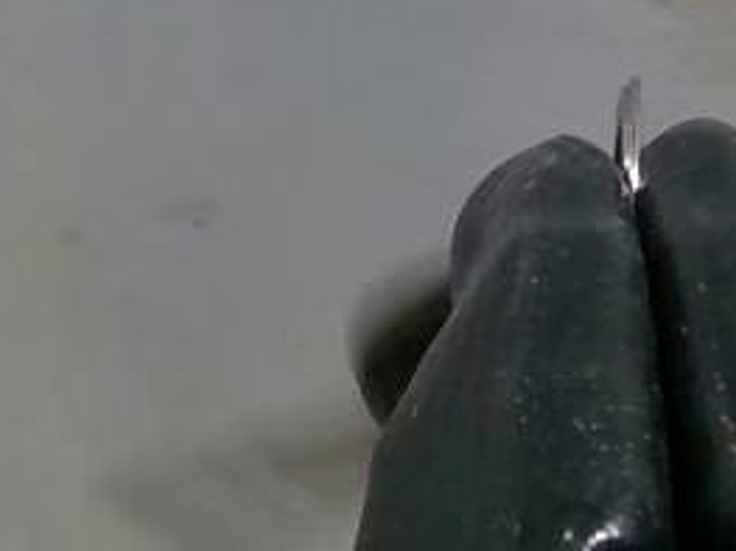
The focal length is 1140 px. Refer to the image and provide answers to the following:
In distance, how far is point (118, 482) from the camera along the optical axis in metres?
0.660

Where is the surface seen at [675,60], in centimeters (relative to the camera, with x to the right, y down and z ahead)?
(11.8, -8.3, 42.2)

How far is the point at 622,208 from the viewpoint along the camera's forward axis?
8.0 cm

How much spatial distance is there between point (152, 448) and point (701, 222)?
58.2 centimetres

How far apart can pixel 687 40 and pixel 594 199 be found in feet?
1.194

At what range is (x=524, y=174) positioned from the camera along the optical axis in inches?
3.42

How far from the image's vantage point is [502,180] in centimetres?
9.0

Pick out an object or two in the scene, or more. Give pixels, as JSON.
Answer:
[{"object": "thin metal ring", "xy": [628, 135]}]

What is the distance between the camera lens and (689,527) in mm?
61

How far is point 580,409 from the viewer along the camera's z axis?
61 millimetres

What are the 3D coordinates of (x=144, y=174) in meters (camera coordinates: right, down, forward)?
(-0.102, -0.049, 0.547)

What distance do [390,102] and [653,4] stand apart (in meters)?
0.121

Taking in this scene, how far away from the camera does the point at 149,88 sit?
52.4 centimetres

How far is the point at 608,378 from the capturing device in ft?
0.206

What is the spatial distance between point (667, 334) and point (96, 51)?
489 mm
